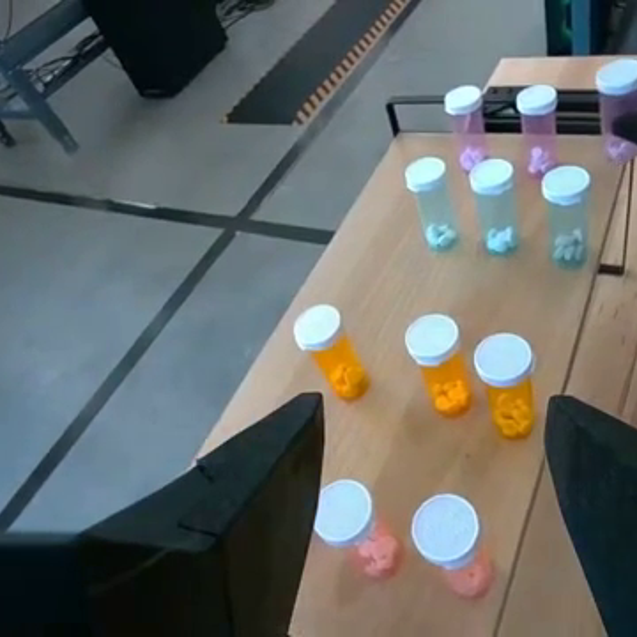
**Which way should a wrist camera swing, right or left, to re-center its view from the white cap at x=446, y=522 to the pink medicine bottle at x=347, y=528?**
left

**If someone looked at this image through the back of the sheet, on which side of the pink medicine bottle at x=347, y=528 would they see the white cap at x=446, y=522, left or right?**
left

